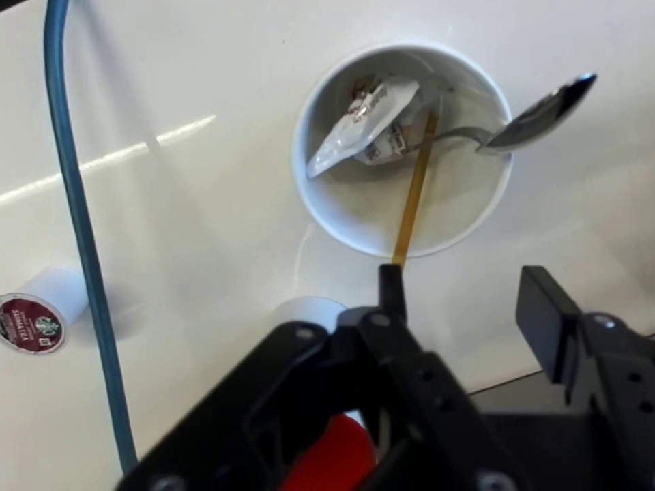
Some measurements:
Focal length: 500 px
Seen from the camera, the spot at pixel 224,90 lies at a depth of 30 cm.
The estimated depth of the spot at pixel 247,140 from the camera is 32 cm.
The spot at pixel 456,281 is at a depth of 35 cm.
The vector from the spot at pixel 456,281 to the spot at pixel 170,34 has a length of 24 cm.
